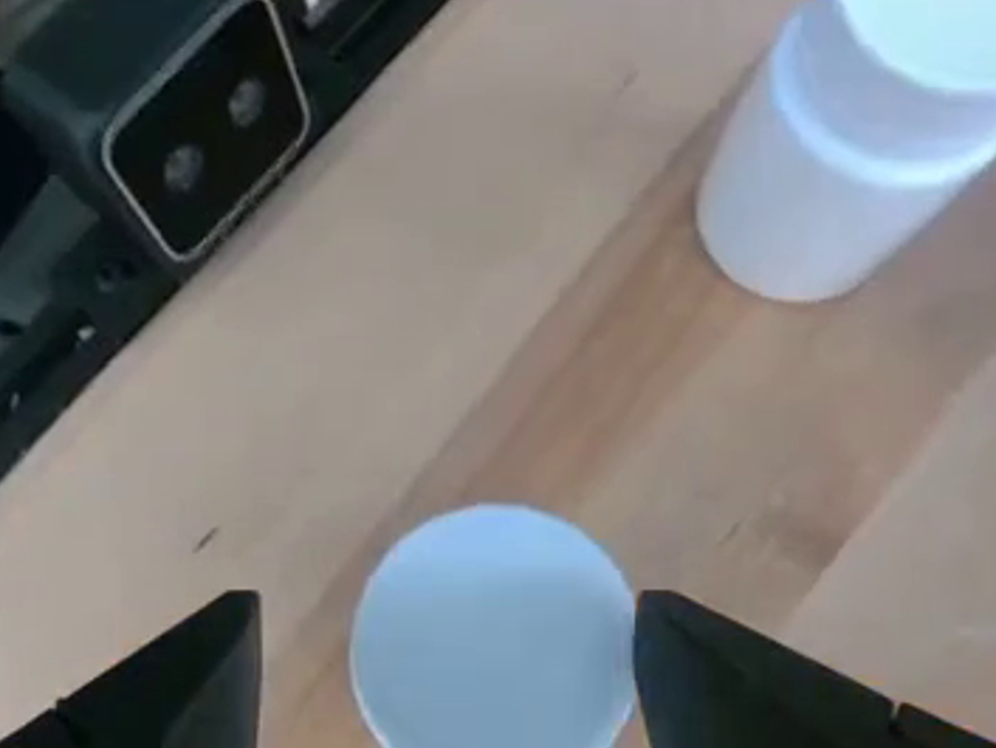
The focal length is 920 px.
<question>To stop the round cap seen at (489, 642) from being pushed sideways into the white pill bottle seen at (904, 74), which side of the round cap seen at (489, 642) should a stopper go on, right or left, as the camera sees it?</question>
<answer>right</answer>
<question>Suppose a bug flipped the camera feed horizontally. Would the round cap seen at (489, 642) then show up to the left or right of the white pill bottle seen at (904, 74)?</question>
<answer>right</answer>
